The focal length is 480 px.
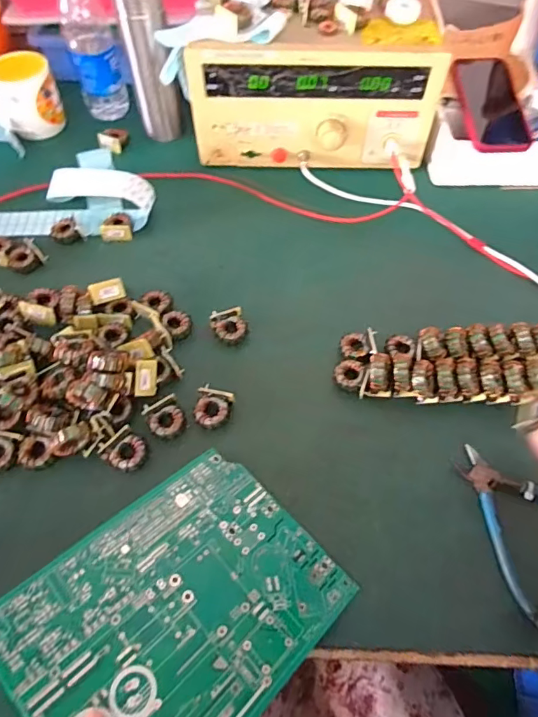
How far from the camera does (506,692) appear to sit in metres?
0.717

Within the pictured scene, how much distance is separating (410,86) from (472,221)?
0.750 ft

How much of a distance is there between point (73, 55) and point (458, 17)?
0.619 metres

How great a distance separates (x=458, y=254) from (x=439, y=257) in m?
0.026

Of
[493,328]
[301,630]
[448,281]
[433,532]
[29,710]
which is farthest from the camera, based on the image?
[448,281]

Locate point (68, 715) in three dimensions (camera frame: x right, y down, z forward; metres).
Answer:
(-0.126, 0.224, 0.320)

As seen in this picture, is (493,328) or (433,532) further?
(493,328)

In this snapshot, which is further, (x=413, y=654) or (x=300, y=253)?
(x=300, y=253)

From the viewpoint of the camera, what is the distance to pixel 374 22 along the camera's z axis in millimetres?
564

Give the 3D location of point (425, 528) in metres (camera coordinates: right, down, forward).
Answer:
(0.141, 0.152, 0.435)

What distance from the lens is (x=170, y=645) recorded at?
0.356 meters

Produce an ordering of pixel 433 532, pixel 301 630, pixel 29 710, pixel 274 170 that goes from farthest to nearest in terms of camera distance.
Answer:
pixel 274 170 → pixel 433 532 → pixel 301 630 → pixel 29 710

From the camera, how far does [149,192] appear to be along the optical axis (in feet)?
1.985

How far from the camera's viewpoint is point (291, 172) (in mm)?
666

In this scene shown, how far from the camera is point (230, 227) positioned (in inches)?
24.44

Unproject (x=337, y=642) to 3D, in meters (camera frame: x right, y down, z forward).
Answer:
(0.054, 0.221, 0.388)

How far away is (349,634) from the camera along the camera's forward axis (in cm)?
39.3

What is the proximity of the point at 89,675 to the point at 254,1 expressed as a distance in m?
0.707

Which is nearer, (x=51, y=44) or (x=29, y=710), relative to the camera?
(x=29, y=710)

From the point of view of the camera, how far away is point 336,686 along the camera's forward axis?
48.9 centimetres

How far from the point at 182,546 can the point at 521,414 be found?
0.976 feet

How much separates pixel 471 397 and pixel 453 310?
0.121 metres

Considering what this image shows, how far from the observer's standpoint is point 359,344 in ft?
1.694
